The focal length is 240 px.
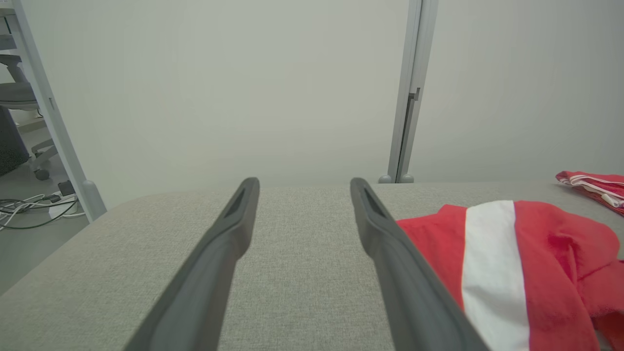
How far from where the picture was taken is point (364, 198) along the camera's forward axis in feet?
0.298

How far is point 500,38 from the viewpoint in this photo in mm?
581

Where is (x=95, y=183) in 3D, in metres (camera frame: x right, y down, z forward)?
(-0.707, 0.046, 0.758)

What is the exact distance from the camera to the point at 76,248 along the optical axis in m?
0.314

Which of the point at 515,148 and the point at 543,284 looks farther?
the point at 515,148

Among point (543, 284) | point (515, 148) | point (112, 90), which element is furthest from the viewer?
point (515, 148)

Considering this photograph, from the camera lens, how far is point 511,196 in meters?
0.389

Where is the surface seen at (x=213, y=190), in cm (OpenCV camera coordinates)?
(-19.1, 4.2, 46.3)

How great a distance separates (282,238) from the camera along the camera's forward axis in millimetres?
306

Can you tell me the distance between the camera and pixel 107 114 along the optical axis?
65.9 cm

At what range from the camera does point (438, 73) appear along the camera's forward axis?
2.030 ft

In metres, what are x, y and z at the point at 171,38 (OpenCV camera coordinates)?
(-0.348, -0.326, 0.579)

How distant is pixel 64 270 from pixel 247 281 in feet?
0.773

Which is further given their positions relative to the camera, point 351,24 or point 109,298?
point 351,24

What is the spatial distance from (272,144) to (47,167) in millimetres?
1622

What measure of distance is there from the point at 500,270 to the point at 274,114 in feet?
1.945

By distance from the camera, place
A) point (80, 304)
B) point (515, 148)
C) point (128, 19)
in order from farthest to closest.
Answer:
point (515, 148)
point (128, 19)
point (80, 304)

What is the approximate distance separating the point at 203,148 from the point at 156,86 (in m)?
0.204

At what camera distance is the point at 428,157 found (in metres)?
0.723

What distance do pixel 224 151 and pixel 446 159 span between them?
67.2 centimetres

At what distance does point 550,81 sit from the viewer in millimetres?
621

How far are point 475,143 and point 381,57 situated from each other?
0.382 meters

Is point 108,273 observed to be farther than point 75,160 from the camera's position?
No
